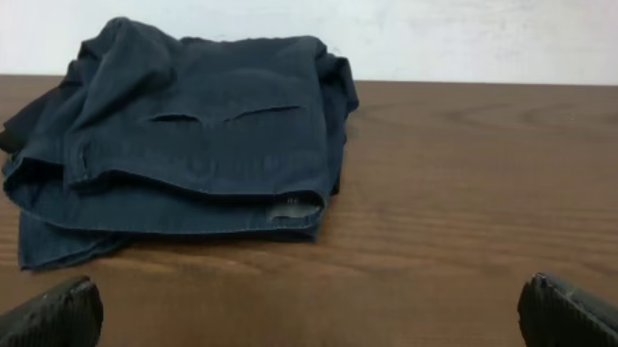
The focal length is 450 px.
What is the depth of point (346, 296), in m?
0.305
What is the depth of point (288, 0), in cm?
57.0
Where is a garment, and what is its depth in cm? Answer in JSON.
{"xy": [179, 143], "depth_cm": 30.7}
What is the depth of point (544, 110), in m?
0.559
